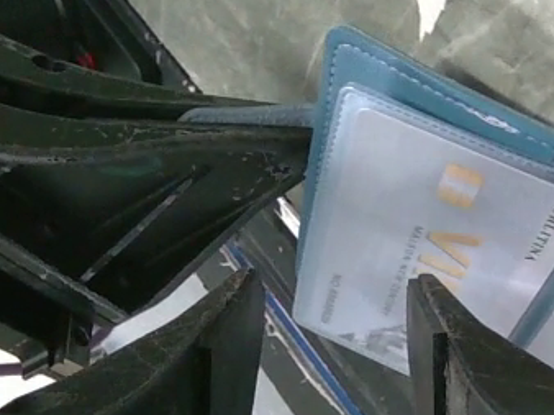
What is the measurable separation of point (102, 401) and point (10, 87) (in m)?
0.129

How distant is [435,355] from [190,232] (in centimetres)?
11.9

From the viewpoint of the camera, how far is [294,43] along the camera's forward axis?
0.716 ft

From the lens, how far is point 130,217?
0.624 feet

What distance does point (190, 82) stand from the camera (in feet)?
0.986

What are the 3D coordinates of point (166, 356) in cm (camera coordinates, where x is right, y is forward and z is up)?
(-1.5, 9.4, -2.1)

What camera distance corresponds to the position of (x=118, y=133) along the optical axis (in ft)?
0.571

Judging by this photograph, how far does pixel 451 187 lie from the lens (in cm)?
14.0

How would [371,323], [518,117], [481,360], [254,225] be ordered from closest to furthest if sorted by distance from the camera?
[481,360]
[518,117]
[371,323]
[254,225]

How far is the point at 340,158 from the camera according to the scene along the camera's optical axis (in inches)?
5.94

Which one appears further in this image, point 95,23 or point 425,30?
point 95,23

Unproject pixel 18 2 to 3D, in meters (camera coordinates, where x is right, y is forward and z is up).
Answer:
(-0.135, 0.357, 0.108)

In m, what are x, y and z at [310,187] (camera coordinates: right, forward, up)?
(0.009, 0.169, 0.005)

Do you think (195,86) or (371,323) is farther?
(195,86)

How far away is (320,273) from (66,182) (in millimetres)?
72

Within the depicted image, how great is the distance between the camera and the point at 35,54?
19.4 centimetres

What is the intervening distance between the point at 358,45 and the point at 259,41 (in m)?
0.099

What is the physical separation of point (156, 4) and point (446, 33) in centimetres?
18.1

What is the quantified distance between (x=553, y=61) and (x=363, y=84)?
4.2 cm

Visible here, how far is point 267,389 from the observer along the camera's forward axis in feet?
1.143

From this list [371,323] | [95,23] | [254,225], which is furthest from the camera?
[95,23]

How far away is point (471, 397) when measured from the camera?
72 mm

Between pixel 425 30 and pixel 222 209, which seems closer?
pixel 425 30
